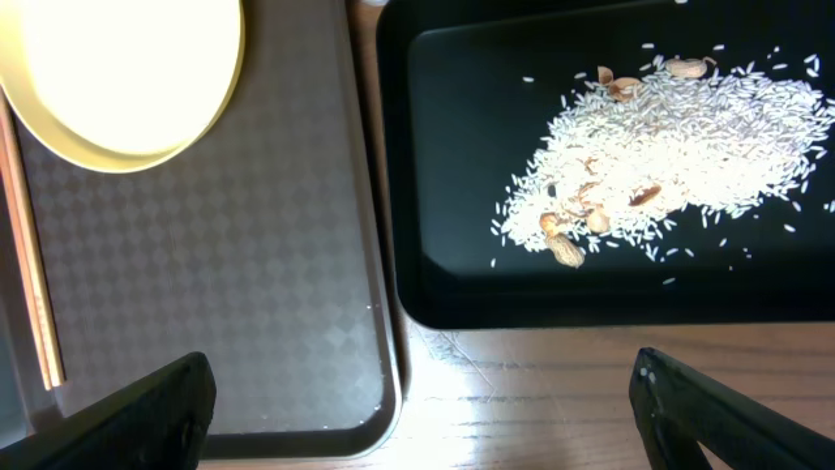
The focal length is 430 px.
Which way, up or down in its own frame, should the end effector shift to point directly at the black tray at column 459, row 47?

up

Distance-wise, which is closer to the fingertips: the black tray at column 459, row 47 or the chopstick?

black tray

